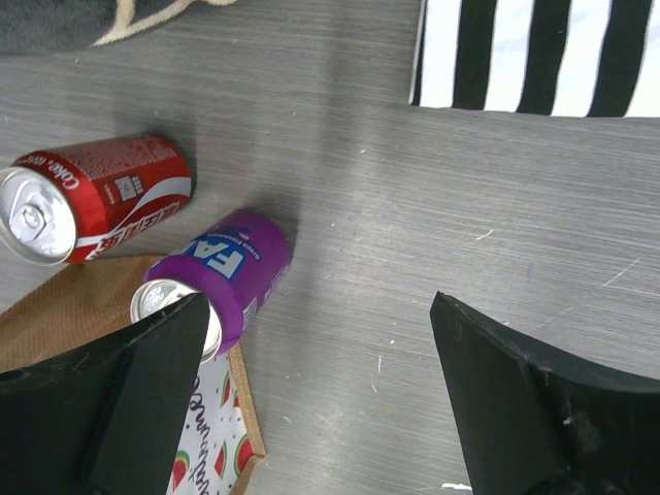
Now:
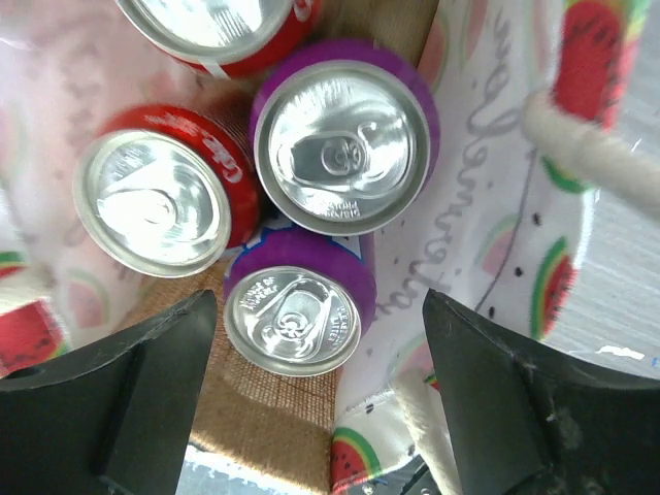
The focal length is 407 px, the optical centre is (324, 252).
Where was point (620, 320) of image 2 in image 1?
[441, 464]
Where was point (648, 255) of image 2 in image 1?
[432, 420]
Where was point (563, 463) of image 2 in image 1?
on the gripper
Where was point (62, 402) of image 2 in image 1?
on the gripper
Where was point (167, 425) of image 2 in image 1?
on the gripper
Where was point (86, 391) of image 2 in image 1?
on the gripper
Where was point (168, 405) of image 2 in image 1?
on the gripper
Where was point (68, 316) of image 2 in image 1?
out of view
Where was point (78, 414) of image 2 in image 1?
on the gripper
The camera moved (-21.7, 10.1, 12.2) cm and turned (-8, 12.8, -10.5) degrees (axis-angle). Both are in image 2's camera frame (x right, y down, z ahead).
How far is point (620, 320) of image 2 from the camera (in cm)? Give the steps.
In image 1: (441, 464)
Lens distortion: small
With the camera's turn undone = (441, 464) rotated by (8, -12.8, 10.5) degrees = (312, 400)
Parallax in x = 312 − 620 = -308 px
Pixels from centre = 312 − 324 = -12 px
Depth = (focal length × move right − pixels from centre × move ahead) ÷ parallax = (407 × (-21.7) − (-12) × 12.2) ÷ (-308) = (-8831.9 − (-146.4)) ÷ (-308) = -8685.5 ÷ (-308) = 28.2 cm
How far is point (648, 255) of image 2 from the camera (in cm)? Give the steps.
In image 1: (432, 420)
Lens distortion: small
With the camera's turn undone = (432, 420) rotated by (8, -12.8, 10.5) degrees = (311, 361)
Parallax in x = 311 − 648 = -337 px
Pixels from centre = 311 − 324 = -13 px
Depth = (focal length × move right − pixels from centre × move ahead) ÷ parallax = (407 × (-21.7) − (-13) × 12.2) ÷ (-337) = (-8831.9 − (-158.6)) ÷ (-337) = -8673.3 ÷ (-337) = 25.7 cm
